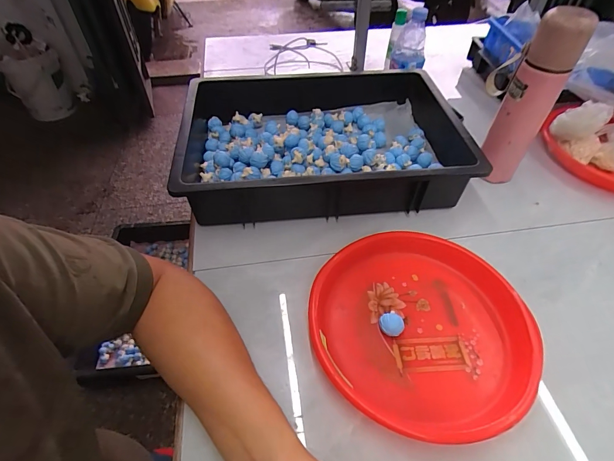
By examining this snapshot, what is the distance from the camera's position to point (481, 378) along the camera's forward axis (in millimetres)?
390

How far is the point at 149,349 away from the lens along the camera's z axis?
1.166 ft

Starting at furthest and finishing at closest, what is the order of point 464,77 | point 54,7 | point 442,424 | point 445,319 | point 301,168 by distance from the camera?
point 54,7, point 464,77, point 301,168, point 445,319, point 442,424

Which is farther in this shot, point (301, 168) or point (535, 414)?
point (301, 168)

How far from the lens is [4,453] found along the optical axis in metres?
0.23

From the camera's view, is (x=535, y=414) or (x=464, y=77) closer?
(x=535, y=414)

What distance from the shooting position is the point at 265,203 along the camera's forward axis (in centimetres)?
50.0

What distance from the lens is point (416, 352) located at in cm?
40.9

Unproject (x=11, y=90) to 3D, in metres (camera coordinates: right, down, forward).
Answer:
(-1.504, -0.714, 1.775)

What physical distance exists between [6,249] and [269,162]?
394mm

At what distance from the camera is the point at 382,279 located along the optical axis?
18.58 inches

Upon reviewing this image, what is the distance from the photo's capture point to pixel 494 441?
34.8cm

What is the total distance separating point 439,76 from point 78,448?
3.357 feet

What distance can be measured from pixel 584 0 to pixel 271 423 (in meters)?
2.52

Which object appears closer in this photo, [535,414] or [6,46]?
[535,414]

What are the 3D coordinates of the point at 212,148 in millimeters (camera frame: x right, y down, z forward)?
(-166, -145, 616)

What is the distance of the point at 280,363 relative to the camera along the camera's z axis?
403 millimetres

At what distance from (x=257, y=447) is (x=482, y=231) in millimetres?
435

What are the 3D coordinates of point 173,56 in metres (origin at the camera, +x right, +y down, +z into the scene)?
(-0.931, -1.217, 2.436)

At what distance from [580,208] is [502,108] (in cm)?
21.2

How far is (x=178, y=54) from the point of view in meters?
2.43

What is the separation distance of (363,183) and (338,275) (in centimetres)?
13.3

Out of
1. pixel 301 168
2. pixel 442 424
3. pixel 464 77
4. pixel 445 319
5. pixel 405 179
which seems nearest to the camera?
pixel 442 424
